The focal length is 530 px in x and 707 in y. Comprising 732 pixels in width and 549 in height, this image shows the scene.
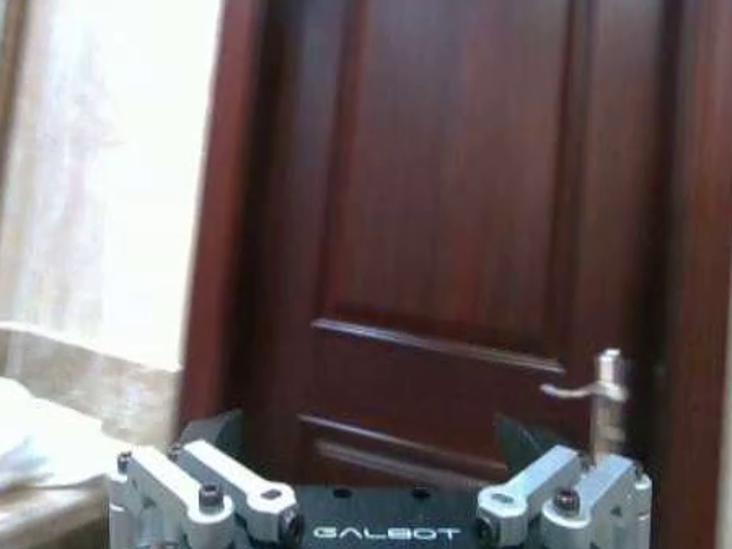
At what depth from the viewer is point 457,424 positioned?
2.854 ft

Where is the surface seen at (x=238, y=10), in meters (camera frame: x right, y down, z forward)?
(-0.221, -0.346, 0.906)

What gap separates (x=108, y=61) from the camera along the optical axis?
988 mm

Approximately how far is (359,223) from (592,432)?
44.9 centimetres

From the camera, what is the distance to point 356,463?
2.960 ft

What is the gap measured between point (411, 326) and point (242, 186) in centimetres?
34.2

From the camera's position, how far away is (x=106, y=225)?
37.76 inches

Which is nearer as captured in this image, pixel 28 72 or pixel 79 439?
pixel 79 439

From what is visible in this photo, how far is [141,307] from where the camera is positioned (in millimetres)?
925

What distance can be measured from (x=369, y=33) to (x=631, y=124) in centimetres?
46.0

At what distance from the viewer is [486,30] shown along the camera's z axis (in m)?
0.922

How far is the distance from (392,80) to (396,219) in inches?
7.55

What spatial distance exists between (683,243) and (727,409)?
0.552ft

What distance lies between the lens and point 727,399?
702 millimetres

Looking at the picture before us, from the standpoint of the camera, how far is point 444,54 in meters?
0.937

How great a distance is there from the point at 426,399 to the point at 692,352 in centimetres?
37.9

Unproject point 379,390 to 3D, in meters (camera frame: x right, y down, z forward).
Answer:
(0.023, 0.146, 0.905)

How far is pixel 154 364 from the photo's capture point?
89.4 centimetres

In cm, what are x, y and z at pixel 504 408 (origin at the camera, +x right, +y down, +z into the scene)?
(21.9, 15.8, 85.2)

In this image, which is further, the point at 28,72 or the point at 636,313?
the point at 28,72
